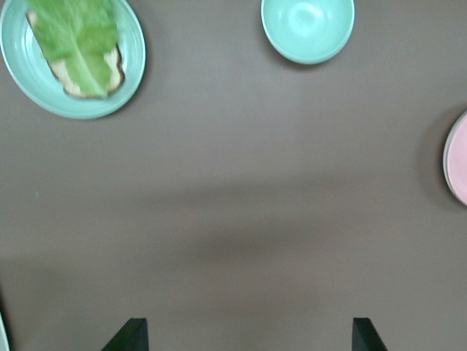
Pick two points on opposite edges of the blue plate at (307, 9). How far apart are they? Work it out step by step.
Physical size ≈ 13.3 cm
Opposite edges: (262, 20), (353, 20)
Apparent size = 353 - 262 = 91 px
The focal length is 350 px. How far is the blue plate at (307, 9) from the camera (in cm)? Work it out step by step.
Depth = focal length · physical size / apparent size = 350 · 13.3 / 91 = 51.2 cm
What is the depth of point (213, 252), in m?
0.61
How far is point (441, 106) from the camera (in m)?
0.59
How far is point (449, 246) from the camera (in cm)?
64.9
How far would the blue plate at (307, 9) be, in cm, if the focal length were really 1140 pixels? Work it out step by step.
Depth = focal length · physical size / apparent size = 1140 · 13.3 / 91 = 166.6 cm
